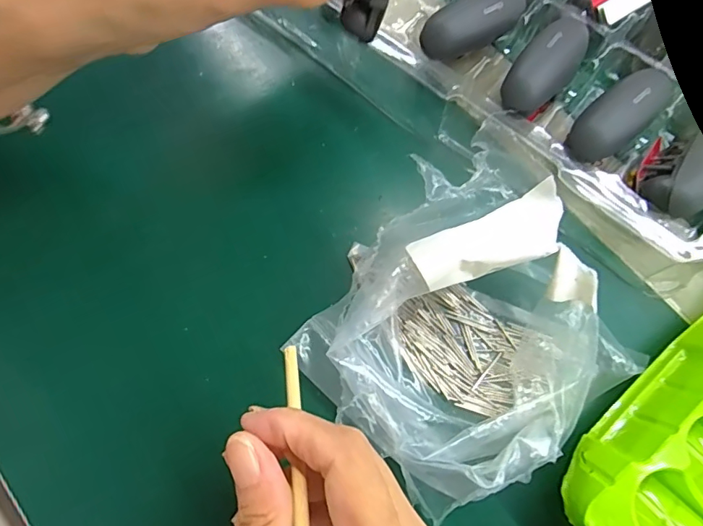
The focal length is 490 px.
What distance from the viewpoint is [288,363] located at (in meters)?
0.204

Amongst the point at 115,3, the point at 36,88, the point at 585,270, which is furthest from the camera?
the point at 36,88

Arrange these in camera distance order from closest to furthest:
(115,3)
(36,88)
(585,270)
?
(115,3)
(585,270)
(36,88)

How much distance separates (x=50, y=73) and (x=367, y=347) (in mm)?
182

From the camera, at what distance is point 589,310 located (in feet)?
0.647

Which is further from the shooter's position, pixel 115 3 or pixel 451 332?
pixel 451 332

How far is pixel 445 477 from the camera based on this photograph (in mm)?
210

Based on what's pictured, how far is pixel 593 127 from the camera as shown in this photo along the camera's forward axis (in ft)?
0.753

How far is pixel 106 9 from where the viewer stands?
0.580ft

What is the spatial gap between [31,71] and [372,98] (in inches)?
6.36

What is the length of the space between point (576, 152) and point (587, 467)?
0.141 m

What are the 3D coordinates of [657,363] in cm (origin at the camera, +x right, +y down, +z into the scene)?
(13.9, 4.6, 22.4)

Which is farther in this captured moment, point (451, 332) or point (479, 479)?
point (451, 332)

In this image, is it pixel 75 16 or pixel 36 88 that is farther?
pixel 36 88

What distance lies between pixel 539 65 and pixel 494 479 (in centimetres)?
18.9

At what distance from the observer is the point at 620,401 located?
0.221 metres

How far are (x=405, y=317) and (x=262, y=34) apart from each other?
191 millimetres

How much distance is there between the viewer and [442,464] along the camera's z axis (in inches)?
8.16

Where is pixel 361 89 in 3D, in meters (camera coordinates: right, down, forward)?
(0.006, -0.096, 0.274)

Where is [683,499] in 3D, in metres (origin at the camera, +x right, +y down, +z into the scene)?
(0.138, 0.098, 0.204)

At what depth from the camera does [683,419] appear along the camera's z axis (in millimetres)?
195

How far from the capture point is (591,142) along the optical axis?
23.1 centimetres
